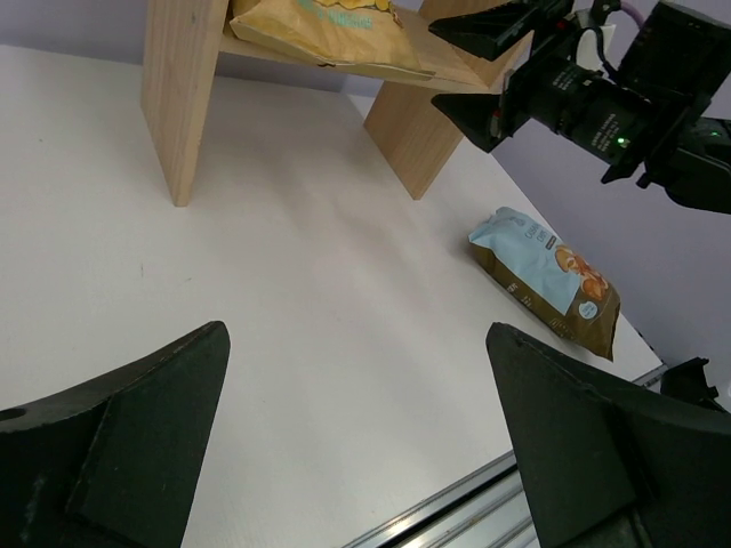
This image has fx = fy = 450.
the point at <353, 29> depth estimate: 42.7 cm
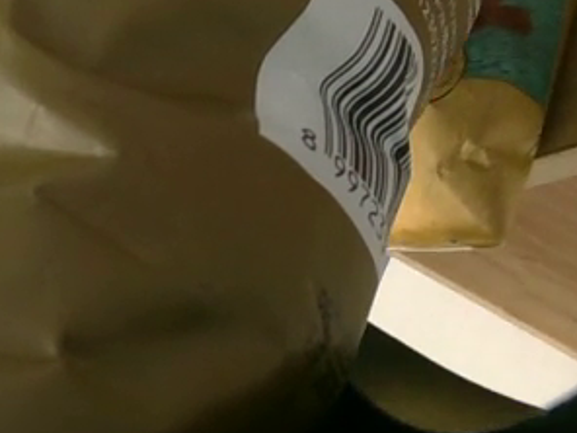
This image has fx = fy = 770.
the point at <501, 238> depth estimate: 25.9 cm
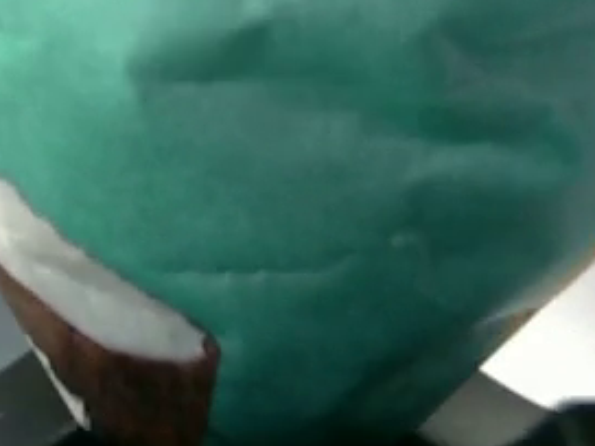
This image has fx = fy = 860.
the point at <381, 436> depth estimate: 6.7 cm
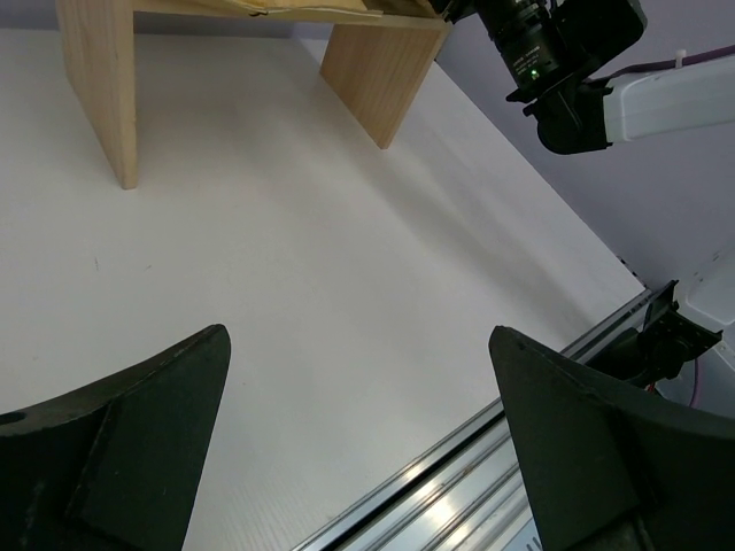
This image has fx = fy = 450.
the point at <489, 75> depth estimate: 96.4 cm
